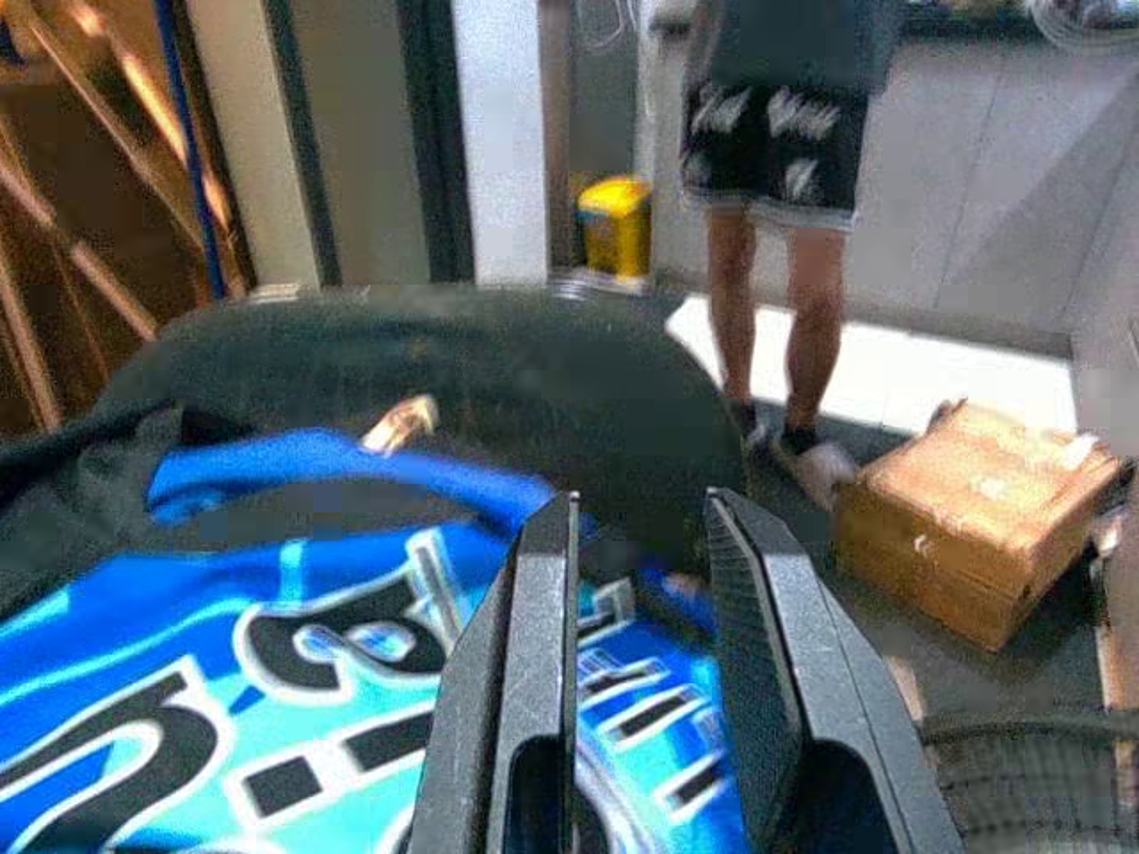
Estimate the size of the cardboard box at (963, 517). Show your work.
True size: about 35.2 cm
Edge pixels: (911, 607), (1019, 423)
Size in pixels = sqrt((1019 - 911)^2 + (607 - 423)^2) = 213 px
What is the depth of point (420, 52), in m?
0.898
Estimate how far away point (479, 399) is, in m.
0.434
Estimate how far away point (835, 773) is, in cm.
6.9
